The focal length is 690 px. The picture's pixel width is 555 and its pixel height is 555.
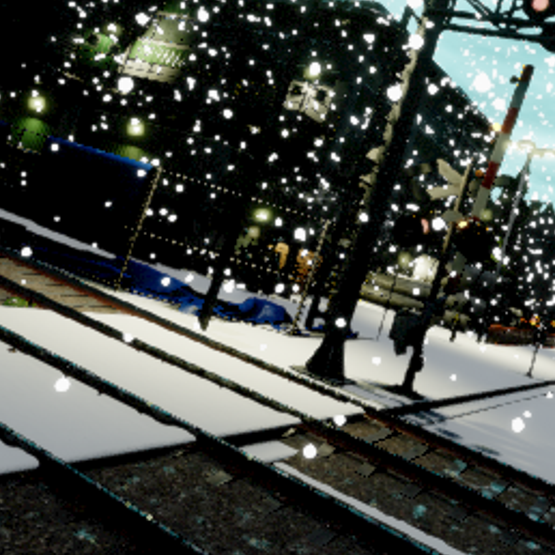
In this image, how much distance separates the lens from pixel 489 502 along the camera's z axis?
9.11 metres

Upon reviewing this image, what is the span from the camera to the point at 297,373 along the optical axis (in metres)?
14.0

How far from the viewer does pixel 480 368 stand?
2316 centimetres

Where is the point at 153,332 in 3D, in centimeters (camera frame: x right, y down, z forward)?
(-218, 89, 1400)

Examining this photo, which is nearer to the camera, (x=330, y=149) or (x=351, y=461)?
(x=351, y=461)

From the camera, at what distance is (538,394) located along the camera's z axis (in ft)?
74.2

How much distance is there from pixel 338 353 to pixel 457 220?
367 centimetres

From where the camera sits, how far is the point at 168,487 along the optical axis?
7555mm

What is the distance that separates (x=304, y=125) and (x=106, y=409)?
90.9ft

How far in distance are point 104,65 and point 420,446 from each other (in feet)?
119

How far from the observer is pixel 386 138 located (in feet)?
47.7

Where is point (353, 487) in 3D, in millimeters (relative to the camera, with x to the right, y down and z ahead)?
(1036, 2535, 9272)

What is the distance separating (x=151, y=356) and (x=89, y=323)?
1.50 meters

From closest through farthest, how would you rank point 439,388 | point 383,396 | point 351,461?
1. point 351,461
2. point 383,396
3. point 439,388

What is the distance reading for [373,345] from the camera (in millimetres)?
21221

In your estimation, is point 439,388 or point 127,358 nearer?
point 127,358

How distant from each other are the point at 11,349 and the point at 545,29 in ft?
33.8

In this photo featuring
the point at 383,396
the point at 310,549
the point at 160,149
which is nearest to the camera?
the point at 310,549

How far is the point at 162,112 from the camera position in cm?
3705

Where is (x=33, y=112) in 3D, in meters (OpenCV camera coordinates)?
(-11.14, -7.91, 33.79)

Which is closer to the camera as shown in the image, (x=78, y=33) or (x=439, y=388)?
(x=439, y=388)

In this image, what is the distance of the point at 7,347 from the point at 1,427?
3302 mm

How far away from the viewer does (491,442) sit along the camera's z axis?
1413 centimetres
